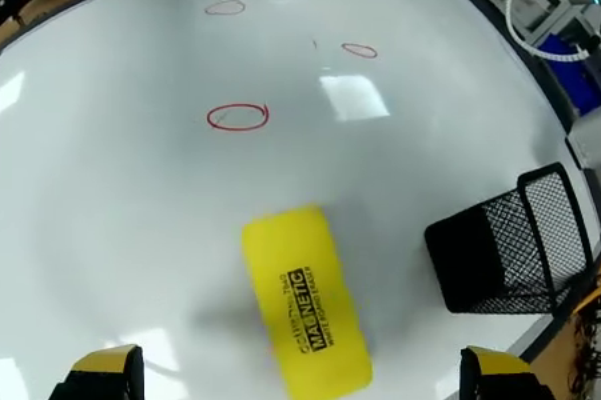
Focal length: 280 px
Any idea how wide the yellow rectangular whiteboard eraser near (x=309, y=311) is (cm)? About 4.8 cm
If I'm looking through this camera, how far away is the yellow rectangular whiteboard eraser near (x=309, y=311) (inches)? About 5.7 in
